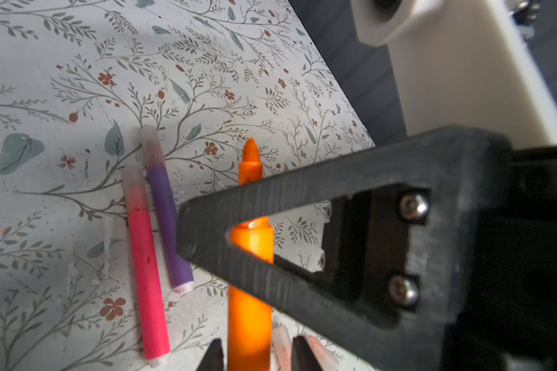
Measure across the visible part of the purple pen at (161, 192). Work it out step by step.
True size ≈ 13.7 cm
Opposite edges: (145, 126), (185, 293)
Size in the image = √((185 − 145)² + (293 − 126)²) = 172 px
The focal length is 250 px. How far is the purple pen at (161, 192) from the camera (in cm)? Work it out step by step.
Distance = focal length × true size / size in the image = 250 × 13.7 / 172 = 19.9 cm
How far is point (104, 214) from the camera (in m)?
0.18
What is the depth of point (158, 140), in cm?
21.9
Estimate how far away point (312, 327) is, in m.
0.07
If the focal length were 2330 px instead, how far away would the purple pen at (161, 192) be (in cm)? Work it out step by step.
Distance = focal length × true size / size in the image = 2330 × 13.7 / 172 = 185.6 cm
